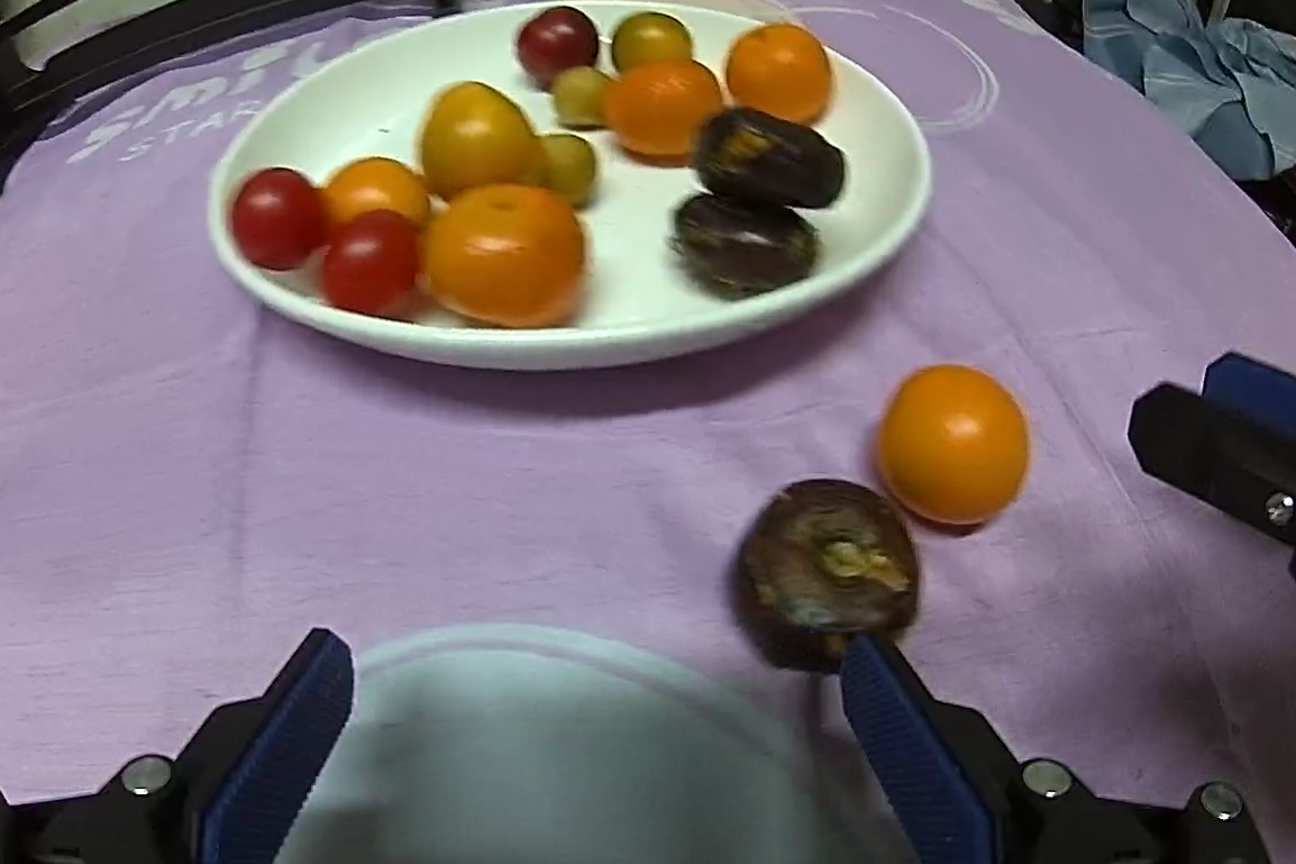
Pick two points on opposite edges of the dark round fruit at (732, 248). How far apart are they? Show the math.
Physical span ≈ 4.0 cm
Edge pixels: (673, 239), (816, 261)
Span in pixels = √((816 - 673)² + (261 - 239)²) = 145 px
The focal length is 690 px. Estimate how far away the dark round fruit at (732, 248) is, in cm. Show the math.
Depth = focal length × physical span / span in pixels = 690 × 4.0 / 145 = 19.0 cm
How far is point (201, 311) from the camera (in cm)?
20.9
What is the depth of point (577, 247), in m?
0.174
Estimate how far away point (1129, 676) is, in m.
0.127
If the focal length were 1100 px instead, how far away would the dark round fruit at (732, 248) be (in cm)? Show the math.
Depth = focal length × physical span / span in pixels = 1100 × 4.0 / 145 = 30.3 cm
